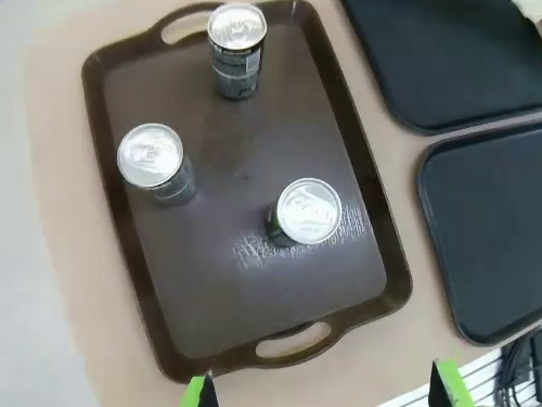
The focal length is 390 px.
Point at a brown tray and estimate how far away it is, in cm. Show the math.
Position in the image: (219, 291)
Edges: (115, 224), (368, 145)
Apparent size = sqrt((368 - 115)^2 + (224 - 145)^2) = 265 px
Real size ≈ 28.3 cm
Depth = focal length * real size / apparent size = 390 * 28.3 / 265 = 41.6 cm
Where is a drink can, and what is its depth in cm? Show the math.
Position in the image: (306, 215)
Edges: (304, 178), (304, 243)
Apparent size = 243 - 178 = 65 px
Real size ≈ 5.1 cm
Depth = focal length * real size / apparent size = 390 * 5.1 / 65 = 30.6 cm
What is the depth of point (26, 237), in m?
0.543
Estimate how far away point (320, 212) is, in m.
0.307
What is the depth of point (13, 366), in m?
0.645
